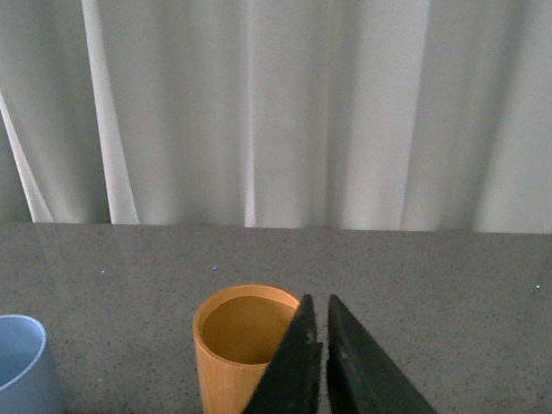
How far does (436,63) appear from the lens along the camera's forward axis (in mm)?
526

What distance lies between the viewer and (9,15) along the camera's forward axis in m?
0.509

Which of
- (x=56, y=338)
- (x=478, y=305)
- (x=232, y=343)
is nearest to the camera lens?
(x=232, y=343)

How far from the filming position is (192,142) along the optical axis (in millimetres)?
617

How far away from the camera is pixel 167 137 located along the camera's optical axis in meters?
0.598

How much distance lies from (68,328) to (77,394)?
0.310 feet

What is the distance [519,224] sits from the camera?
64.2 centimetres

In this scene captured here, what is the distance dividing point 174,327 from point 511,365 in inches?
13.55

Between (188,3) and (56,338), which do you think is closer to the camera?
(56,338)

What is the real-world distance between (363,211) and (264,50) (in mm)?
265

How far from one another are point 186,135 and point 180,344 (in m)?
0.283

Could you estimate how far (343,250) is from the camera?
23.72 inches

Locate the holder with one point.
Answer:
[231,363]

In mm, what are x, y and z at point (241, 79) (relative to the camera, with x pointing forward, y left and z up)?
(563, 43, 162)

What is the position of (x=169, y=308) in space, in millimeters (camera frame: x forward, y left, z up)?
(506, 122, -116)

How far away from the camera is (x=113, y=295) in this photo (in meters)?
0.527

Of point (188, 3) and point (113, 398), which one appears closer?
point (113, 398)

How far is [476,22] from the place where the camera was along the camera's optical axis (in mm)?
516
